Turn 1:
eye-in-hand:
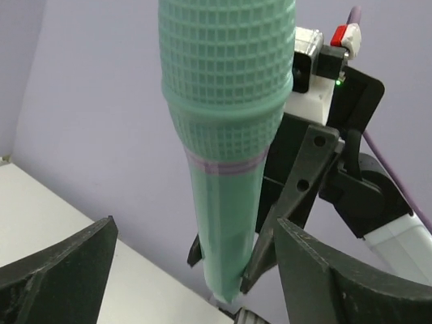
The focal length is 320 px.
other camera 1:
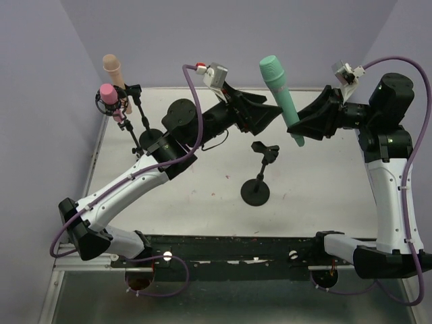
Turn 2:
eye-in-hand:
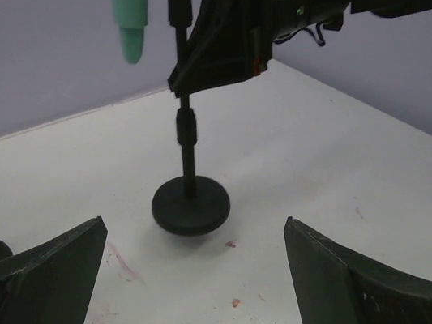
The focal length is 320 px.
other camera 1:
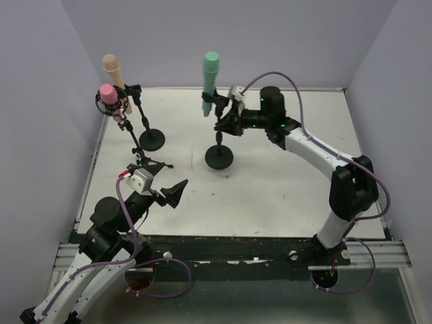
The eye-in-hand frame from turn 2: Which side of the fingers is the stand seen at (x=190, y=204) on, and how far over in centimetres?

1.7 centimetres left.

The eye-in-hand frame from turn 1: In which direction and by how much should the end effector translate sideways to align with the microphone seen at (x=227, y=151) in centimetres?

Close to 1.4 centimetres right.

